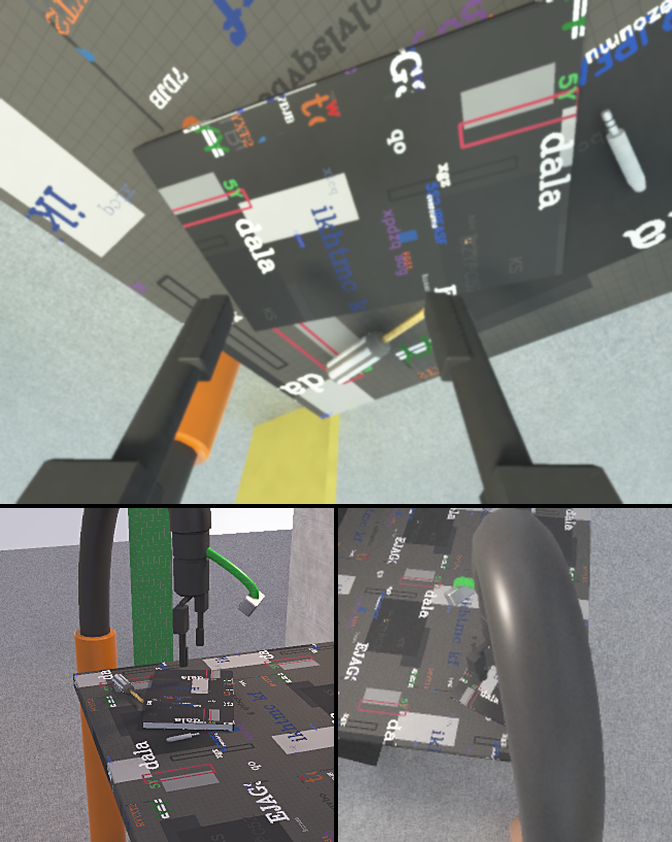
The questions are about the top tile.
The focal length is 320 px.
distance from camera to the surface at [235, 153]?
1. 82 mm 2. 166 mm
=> 2
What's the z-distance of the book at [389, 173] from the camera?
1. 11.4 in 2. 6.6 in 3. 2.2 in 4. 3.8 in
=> 2
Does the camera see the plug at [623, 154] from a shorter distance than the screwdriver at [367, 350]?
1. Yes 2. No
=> 1
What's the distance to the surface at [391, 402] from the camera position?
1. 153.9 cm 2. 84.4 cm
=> 1
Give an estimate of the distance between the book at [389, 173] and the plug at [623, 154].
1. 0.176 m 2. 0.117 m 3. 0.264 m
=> 2
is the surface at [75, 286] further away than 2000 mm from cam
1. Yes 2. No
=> 2
